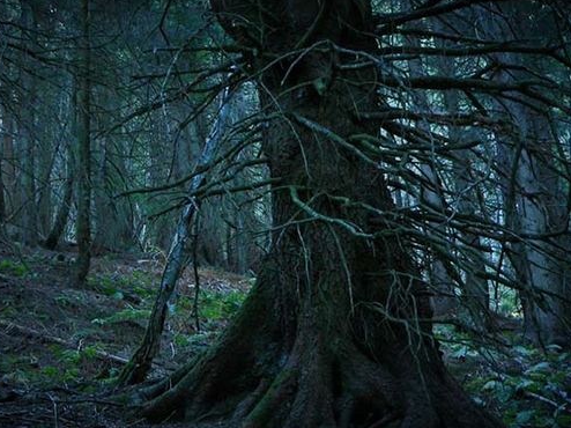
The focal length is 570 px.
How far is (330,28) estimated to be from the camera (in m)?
4.54

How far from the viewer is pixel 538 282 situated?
376 inches

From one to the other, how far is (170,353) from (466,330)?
17.0 feet

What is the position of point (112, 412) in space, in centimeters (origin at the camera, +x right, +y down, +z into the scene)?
(-140, 161, 443)

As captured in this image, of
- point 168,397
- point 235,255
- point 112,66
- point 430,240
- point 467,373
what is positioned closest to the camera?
point 430,240

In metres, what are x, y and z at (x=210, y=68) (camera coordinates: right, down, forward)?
(-0.62, -1.21, 4.70)

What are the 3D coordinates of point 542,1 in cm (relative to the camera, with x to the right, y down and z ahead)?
(181, -151, 429)

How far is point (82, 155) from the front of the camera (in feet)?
28.2

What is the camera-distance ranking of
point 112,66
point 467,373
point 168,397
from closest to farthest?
point 168,397
point 112,66
point 467,373

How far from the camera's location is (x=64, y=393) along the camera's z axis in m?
4.98

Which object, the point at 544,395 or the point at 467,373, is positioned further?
the point at 467,373

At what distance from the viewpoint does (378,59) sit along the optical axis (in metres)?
3.75

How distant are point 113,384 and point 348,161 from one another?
10.0 feet

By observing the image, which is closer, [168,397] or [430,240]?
[430,240]

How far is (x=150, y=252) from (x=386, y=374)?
42.2 ft

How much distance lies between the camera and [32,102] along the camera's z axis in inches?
243

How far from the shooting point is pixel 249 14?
178 inches

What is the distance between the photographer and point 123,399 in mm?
4667

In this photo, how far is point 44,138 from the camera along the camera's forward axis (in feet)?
22.6

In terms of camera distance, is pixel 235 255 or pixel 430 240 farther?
pixel 235 255

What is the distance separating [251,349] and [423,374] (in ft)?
4.30

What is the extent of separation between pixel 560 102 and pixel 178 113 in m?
9.34

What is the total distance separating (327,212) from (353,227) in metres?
0.72
